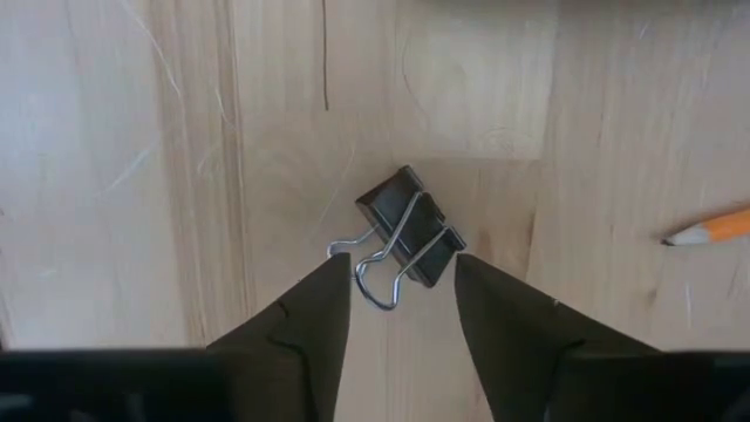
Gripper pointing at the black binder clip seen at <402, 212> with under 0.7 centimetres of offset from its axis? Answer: No
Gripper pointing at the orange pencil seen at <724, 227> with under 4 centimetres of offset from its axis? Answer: No
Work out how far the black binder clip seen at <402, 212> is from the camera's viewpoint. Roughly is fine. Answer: That's 11 centimetres.
